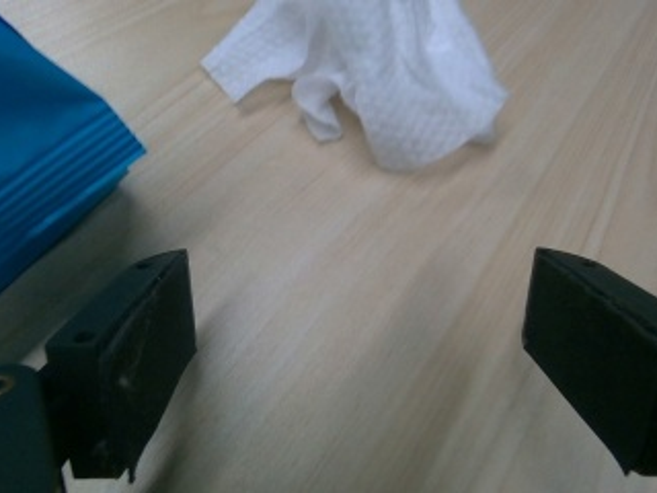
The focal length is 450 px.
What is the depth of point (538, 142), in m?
0.160
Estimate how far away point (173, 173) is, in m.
0.137
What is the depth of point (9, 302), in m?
0.112
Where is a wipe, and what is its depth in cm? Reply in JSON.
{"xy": [391, 54], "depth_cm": 14.0}
